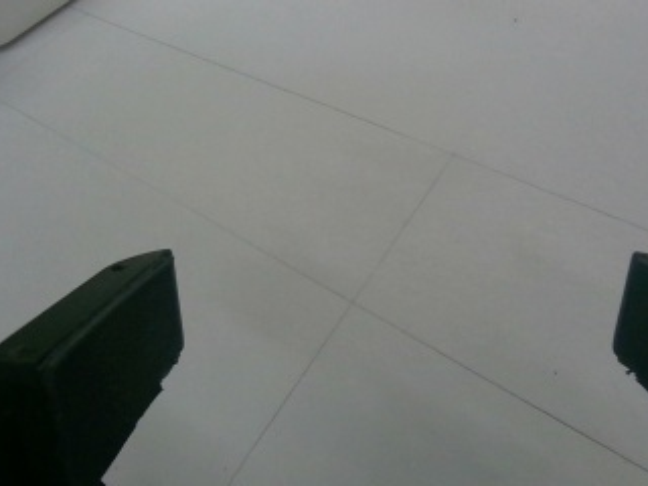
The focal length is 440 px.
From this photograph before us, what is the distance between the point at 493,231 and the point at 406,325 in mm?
59

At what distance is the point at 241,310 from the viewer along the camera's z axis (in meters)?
0.198

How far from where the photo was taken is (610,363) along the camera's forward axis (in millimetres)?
158

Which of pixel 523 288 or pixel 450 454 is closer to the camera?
pixel 450 454

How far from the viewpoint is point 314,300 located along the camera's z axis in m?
0.194

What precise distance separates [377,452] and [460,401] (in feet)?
0.119

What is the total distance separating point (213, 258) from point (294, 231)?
41 millimetres

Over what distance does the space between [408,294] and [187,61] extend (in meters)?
0.217

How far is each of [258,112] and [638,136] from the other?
0.201 meters

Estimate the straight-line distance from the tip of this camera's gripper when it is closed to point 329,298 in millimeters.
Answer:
85

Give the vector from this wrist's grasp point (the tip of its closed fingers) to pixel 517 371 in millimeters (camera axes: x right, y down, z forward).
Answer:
(58, 41, 52)

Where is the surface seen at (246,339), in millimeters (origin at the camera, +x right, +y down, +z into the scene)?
(-33, 41, 191)

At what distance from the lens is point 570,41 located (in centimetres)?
24.4

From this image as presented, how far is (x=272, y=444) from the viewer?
0.168m

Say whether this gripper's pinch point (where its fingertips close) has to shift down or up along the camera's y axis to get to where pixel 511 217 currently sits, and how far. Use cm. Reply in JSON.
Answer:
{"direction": "up", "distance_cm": 2.0}

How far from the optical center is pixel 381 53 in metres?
0.266

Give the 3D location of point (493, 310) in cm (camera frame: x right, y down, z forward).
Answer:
(7.0, 2.8, 17.7)

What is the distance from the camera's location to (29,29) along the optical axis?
0.340 m

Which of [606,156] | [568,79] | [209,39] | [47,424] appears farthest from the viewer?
[209,39]

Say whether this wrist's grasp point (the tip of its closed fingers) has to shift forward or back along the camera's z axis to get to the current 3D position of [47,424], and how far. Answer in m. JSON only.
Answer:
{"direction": "back", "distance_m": 0.054}

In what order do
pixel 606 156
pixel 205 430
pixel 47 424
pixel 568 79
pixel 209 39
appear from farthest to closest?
1. pixel 209 39
2. pixel 568 79
3. pixel 606 156
4. pixel 205 430
5. pixel 47 424

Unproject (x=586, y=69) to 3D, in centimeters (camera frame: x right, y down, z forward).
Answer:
(14.4, -9.5, 23.1)

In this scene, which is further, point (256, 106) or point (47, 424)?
point (256, 106)

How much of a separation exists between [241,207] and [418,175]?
0.296 feet

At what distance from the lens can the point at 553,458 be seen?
147 millimetres

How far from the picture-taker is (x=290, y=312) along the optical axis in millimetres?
193

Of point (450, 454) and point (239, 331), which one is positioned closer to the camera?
point (450, 454)
